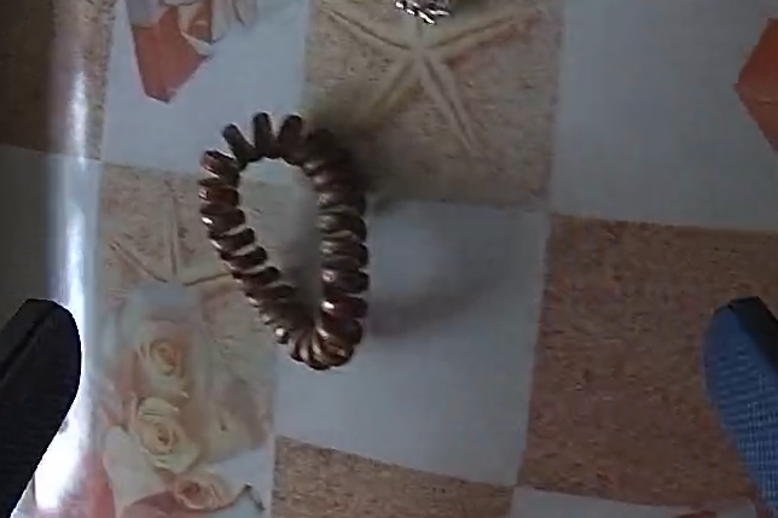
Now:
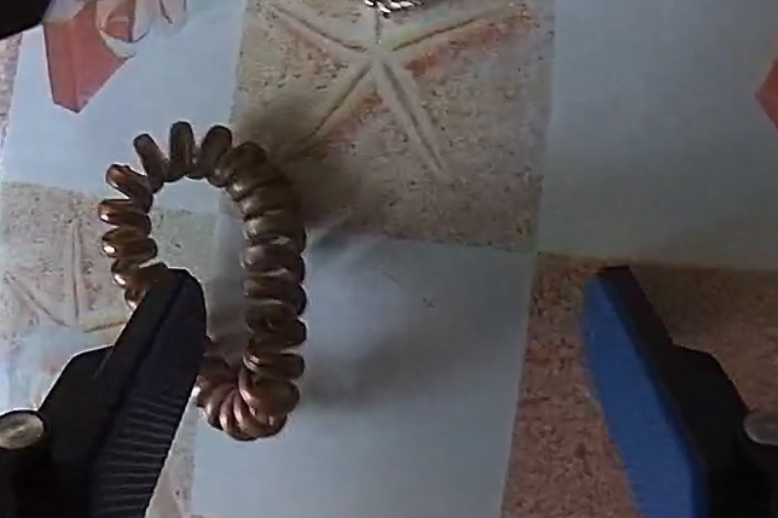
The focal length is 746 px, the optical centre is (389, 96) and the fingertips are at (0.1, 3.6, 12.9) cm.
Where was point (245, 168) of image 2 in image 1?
[316, 151]
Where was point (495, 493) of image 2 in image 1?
[521, 409]
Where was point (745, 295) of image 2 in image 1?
[721, 250]
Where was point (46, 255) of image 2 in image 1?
[146, 225]
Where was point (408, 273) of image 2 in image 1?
[447, 230]
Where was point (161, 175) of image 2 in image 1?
[246, 157]
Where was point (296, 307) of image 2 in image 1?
[359, 261]
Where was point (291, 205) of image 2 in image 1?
[353, 179]
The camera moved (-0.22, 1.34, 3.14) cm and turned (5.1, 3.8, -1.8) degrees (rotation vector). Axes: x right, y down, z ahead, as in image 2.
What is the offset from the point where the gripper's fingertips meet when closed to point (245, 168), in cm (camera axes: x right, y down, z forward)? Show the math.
In image 1: (316, 151)
Lens distortion: small
Without the rotation = (316, 151) rotated by (-5.1, -3.8, 1.8) degrees = (262, 216)
Parallax in y = 216 - 168 = 48 px
Pixels from centre = 216 - 96 = 120 px
Depth = (focal length * move down - pixels from centre * move ahead) / parallax = (746 * 1.34 - 120 * 3.14) / 48 = (999.64 - 376.8) / 48 = 622.84 / 48 = 13.0 cm
Right of the camera = (x - centre x) * depth / focal length = (245 - 389) * 13.0 / 746 = -2.5 cm
Down from the camera = (y - centre y) * depth / focal length = (168 - 96) * 13.0 / 746 = 1.3 cm
From the fingertips = (right, down, depth) - fingertips = (-2.5, 1.3, 13.0) - (0.1, 3.6, 12.9) = (-2.6, -2.3, 0.1) cm
Between the fingers? no
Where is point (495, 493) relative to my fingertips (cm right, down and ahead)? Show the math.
In image 1: (521, 409)
Lens distortion: large, but it mostly cancels out here
Without the rotation = (521, 409) rotated by (-5.1, -3.8, 1.8) degrees = (464, 490)
Parallax in x = 464 - 495 = -31 px
Pixels from centre = 464 - 389 = 75 px
Depth = (focal length * move right - pixels from centre * move ahead) / parallax = (746 * (-0.22) - 75 * 3.14) / (-31) = (-164.12 - 235.5) / (-31) = -399.62 / (-31) = 12.9 cm
Right of the camera: about 2.1 cm
Down from the camera: about 7.7 cm
From the fingertips = (right, down, depth) - fingertips = (2.1, 7.7, 12.9) - (0.1, 3.6, 12.9) = (2.0, 4.1, 0.0) cm
Between the fingers? no
